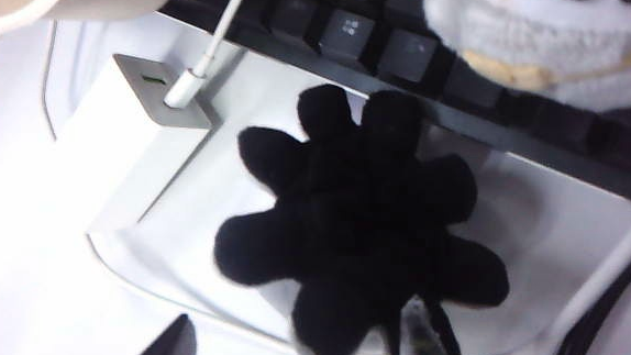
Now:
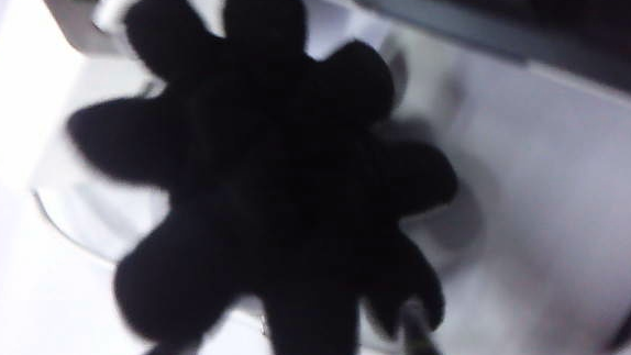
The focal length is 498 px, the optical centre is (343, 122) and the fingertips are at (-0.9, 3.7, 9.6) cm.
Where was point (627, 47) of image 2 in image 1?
[560, 142]
